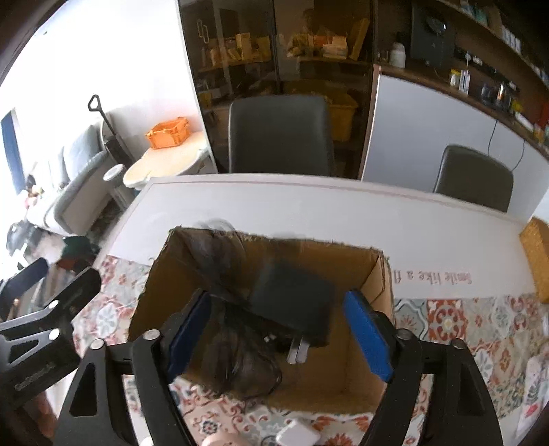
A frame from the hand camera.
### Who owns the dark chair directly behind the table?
Can't tell from the photo.

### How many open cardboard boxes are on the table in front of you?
There is one open cardboard box.

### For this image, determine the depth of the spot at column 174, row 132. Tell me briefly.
45.9 inches, roughly.

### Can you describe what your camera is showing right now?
My two gripper arms reach over an open cardboard box with dark items inside, on a table with a floral-patterned covering, with dark chairs and shelves beyond.

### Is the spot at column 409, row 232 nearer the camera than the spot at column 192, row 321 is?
No.

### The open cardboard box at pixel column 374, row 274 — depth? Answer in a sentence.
It's 7.9 inches away.

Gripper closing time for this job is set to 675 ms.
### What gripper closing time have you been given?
675 ms.

